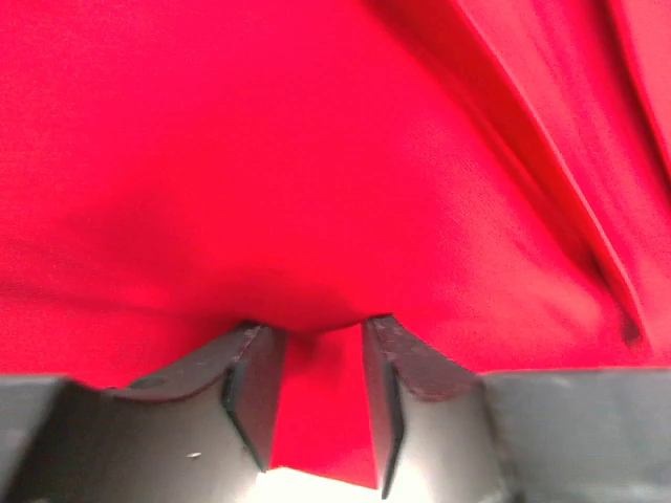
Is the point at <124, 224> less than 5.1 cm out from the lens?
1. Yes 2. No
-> 2
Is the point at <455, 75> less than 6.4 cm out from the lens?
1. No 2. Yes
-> 1
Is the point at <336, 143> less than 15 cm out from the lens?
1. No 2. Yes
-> 2
